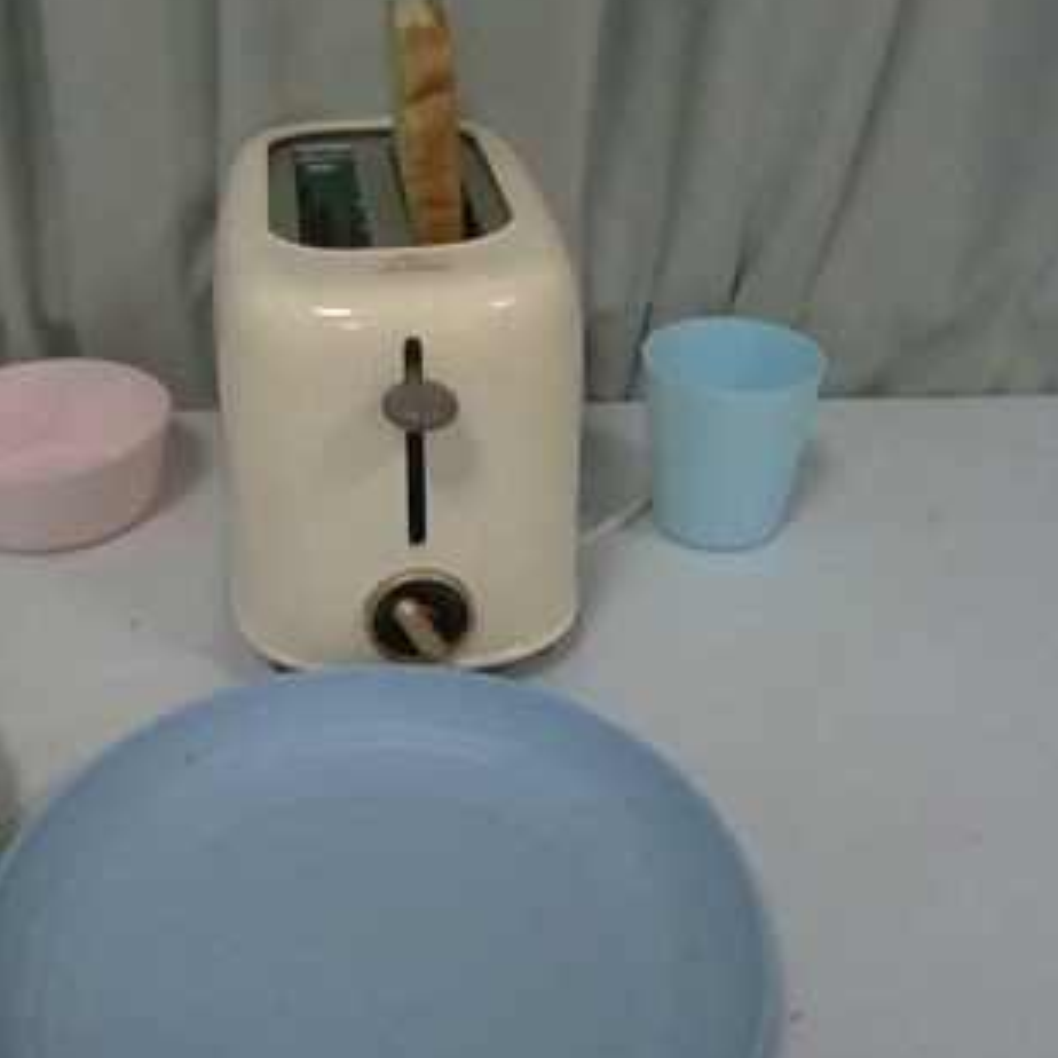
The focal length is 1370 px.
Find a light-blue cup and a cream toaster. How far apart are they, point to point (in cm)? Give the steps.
Light-blue cup: at (733, 468), depth: about 59.0 cm
Cream toaster: at (396, 372), depth: about 45.6 cm
Difference in the image plane: about 15.0 cm
Depth difference = 59.0 - 45.6 = 13.4 cm
Straight-line distance = sqrt(difference in the image plane^2 + depth difference^2) = sqrt(15.0^2 + 13.4^2) = 20.1 cm
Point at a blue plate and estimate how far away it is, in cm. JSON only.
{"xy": [383, 980], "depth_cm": 40.6}
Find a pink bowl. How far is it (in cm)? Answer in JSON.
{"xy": [15, 448], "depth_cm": 68.1}
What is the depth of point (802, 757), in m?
0.49
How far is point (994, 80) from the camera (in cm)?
62.9
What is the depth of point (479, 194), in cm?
53.5
